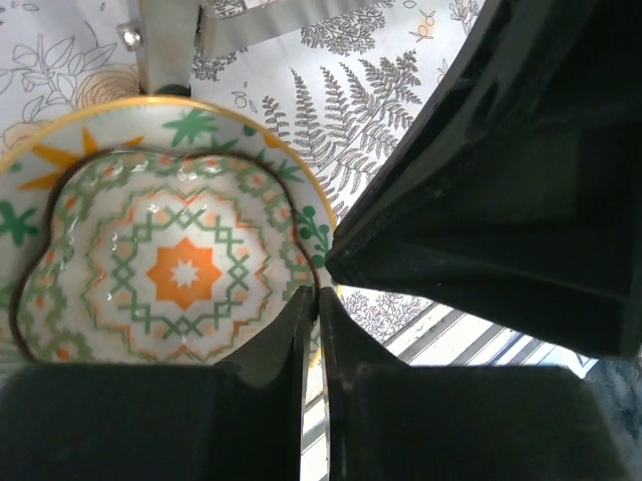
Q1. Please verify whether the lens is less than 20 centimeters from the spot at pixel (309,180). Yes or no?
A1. yes

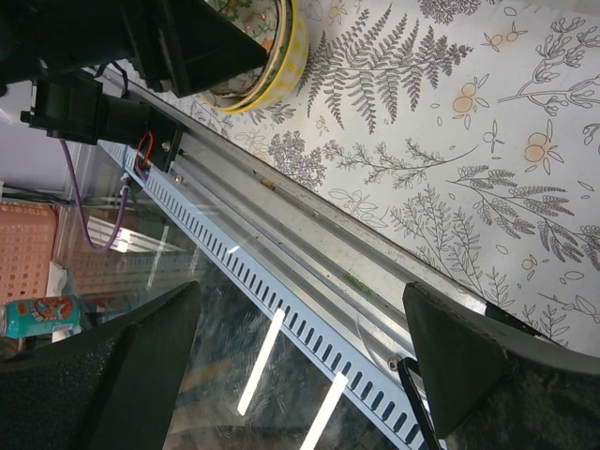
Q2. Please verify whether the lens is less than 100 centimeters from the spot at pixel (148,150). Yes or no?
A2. yes

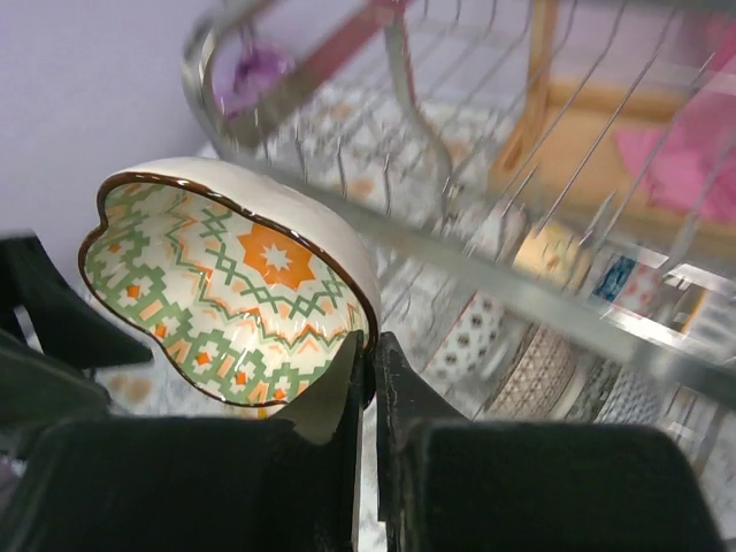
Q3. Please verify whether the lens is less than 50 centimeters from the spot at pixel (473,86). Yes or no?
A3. no

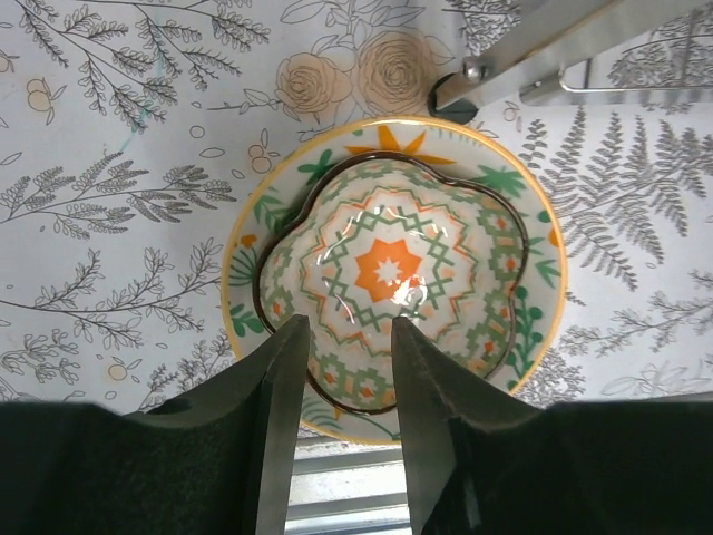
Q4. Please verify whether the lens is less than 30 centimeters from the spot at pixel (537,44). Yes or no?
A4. yes

